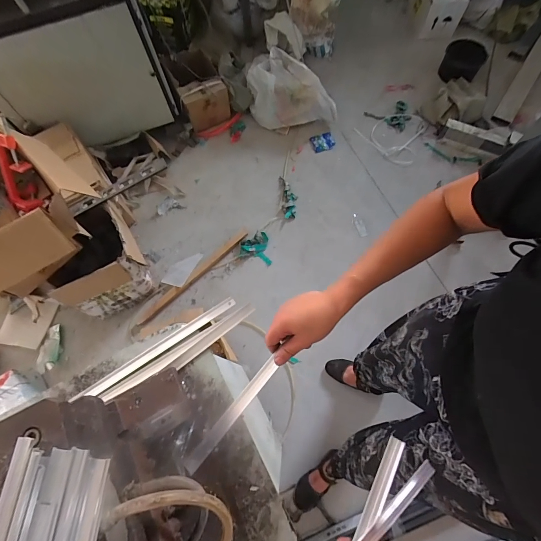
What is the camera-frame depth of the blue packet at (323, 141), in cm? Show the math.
Opposite edges: (311, 146), (334, 139)
Real size parallel to the image plane ≈ 13.2 cm
Apparent size = √((334 − 311)² + (146 − 139)²) = 24 px
Focal length ≈ 310 px
Depth = focal length × real size / apparent size = 310 × 13.2 / 24 = 170.5 cm
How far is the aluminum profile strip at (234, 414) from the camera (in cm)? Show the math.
Opposite edges: (274, 362), (184, 472)
Real size parallel to the image plane ≈ 20.9 cm
Apparent size = √((274 − 184)² + (472 − 362)²) = 142 px
Depth = focal length × real size / apparent size = 310 × 20.9 / 142 = 45.6 cm
